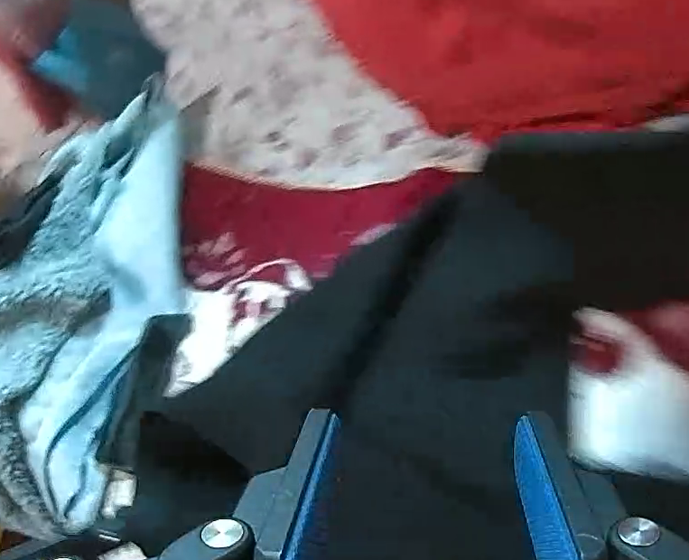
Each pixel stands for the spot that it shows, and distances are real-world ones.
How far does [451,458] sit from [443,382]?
0.128ft

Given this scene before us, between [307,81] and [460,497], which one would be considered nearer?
[460,497]

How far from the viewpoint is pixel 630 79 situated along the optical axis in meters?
0.32

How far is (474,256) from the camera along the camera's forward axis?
27.3cm

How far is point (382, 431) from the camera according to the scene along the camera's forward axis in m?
0.26

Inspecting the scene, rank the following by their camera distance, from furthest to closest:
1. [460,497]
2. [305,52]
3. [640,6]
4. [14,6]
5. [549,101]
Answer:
[14,6]
[305,52]
[549,101]
[640,6]
[460,497]

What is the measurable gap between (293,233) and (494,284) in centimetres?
27.6

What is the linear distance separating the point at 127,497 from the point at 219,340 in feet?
0.53

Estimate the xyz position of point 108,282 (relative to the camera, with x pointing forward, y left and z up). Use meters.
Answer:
(0.556, 0.251, -0.002)

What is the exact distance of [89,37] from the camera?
3.114 ft

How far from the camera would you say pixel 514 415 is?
0.22 metres

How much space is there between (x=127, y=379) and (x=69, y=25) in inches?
30.52

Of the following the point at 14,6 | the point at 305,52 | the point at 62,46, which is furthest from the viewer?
the point at 62,46

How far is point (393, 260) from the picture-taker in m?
0.29

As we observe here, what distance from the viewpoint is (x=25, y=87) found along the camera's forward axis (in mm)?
941

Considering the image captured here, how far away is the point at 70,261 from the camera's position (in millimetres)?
543

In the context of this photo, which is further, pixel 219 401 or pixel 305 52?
pixel 305 52

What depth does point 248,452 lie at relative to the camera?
29.9 centimetres

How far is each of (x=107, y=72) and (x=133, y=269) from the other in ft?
2.11

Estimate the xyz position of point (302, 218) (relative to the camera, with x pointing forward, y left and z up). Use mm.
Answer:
(516, 39, 57)

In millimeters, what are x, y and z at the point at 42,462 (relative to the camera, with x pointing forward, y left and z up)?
(486, 312, -181)

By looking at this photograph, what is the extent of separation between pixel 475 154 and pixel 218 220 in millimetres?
291

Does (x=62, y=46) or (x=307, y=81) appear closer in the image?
(x=307, y=81)
